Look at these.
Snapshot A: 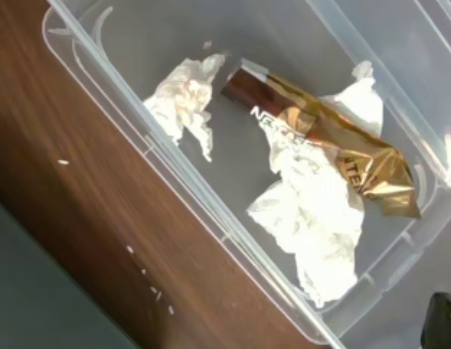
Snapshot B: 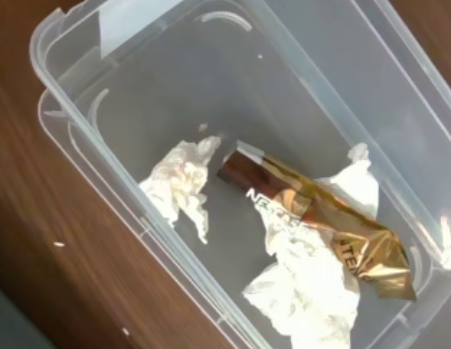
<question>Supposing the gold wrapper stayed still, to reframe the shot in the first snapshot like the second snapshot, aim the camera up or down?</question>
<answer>Up</answer>
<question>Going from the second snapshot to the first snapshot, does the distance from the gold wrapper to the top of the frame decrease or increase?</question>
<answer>Decrease</answer>
